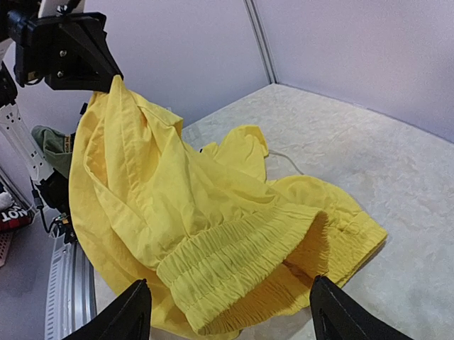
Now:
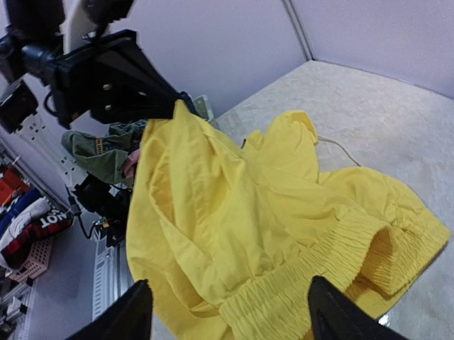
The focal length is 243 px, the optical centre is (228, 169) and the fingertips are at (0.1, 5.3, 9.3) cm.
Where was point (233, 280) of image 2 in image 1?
[168, 238]
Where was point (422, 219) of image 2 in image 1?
[358, 220]
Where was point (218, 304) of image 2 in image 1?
[155, 266]
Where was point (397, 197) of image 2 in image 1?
[335, 201]
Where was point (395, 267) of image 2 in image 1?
[332, 262]
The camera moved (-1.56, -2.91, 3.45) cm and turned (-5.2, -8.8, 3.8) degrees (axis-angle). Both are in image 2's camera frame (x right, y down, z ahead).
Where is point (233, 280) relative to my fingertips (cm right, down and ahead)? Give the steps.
In image 1: (168, 238)
Lens distortion: small
With the camera's turn undone = (168, 238) rotated by (5.2, 8.8, -3.8) degrees = (211, 216)
Parallax in y = 216 - 280 = -64 px
Pixels from centre = 216 - 169 = 47 px
Depth = (focal length * move down - pixels from centre * move ahead) / parallax = (243 * (-2.91) - 47 * 3.45) / (-64) = (-707.13 - 162.15) / (-64) = -869.28 / (-64) = 13.6 cm
Right of the camera: about 0.3 cm
Down from the camera: about 6.7 cm
From the fingertips = (right, down, depth) - fingertips = (0.3, 6.7, 13.6) - (0.1, 5.3, 9.3) = (0.2, 1.4, 4.3) cm
Between the fingers? no
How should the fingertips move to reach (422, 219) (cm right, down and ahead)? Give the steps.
In image 1: (358, 220)
Lens distortion: too large to triangulate
Estimated depth: about 21.3 cm
Right of the camera: about 22.5 cm
Down from the camera: about 5.9 cm
From the fingertips = (right, down, depth) - fingertips = (22.5, 5.9, 21.3) - (0.1, 5.3, 9.3) = (22.4, 0.6, 12.0) cm
Between the fingers? no
